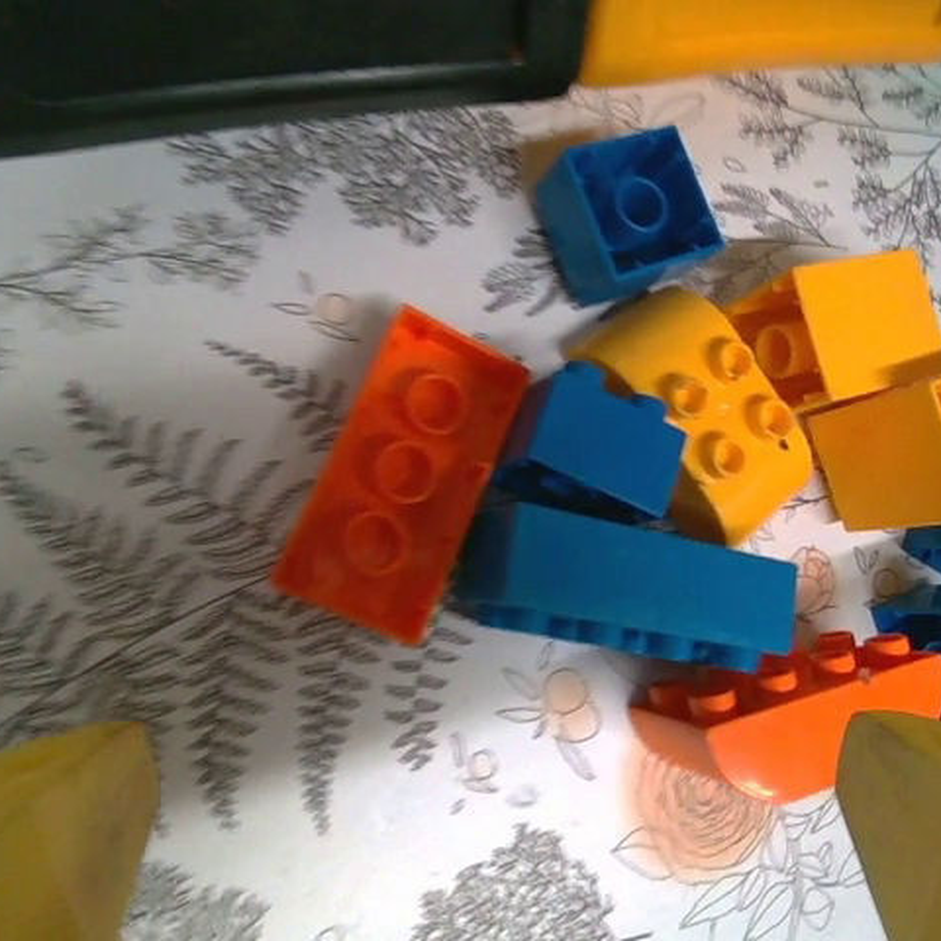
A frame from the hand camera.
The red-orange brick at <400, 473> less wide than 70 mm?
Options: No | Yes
Yes
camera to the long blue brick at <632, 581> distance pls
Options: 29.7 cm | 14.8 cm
14.8 cm
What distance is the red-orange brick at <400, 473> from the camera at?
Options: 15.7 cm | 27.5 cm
15.7 cm
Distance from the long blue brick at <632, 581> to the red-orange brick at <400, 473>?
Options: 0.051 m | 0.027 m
0.051 m
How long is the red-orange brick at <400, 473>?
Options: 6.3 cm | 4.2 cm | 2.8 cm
6.3 cm
